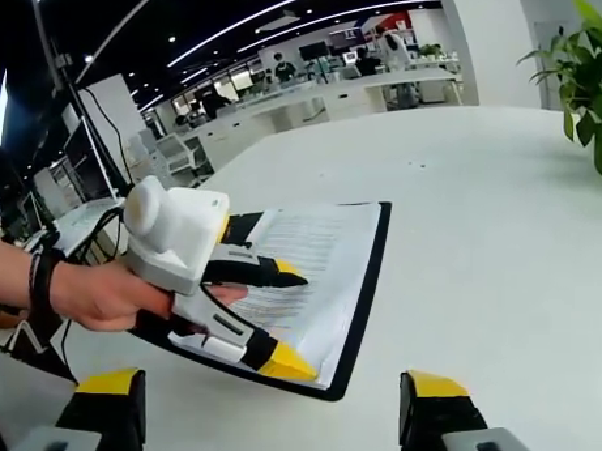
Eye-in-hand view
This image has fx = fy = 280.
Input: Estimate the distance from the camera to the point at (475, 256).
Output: about 28.2 centimeters
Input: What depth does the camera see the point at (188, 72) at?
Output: about 491.1 centimeters
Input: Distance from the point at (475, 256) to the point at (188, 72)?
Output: about 623.9 centimeters
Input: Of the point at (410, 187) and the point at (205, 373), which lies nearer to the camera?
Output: the point at (205, 373)
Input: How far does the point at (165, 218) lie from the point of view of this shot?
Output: about 16.2 centimeters
